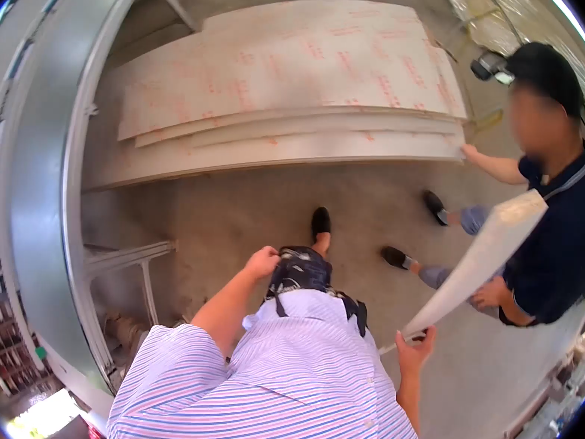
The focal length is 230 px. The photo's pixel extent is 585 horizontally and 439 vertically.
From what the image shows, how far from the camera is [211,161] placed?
0.962m

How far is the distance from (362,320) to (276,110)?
0.801 meters

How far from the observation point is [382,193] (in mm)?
1141

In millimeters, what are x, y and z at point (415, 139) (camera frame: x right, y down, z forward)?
(537, -341, 853)

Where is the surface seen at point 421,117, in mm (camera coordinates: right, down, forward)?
(557, -435, 802)

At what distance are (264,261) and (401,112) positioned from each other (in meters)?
0.794

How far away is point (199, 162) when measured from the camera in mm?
967

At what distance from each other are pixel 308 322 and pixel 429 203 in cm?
112.5

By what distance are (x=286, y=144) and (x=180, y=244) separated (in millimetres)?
971

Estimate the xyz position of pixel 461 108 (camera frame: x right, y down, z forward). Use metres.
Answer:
(0.812, -0.520, 0.776)

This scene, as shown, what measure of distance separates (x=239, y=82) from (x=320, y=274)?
812 mm

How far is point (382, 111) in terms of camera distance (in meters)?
0.805

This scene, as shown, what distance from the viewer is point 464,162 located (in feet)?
2.951

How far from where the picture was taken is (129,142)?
3.052ft

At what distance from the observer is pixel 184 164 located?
976mm

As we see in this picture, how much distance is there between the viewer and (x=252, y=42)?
0.800 meters

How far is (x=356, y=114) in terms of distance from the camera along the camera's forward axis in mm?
812

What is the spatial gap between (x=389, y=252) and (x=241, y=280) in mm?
1006
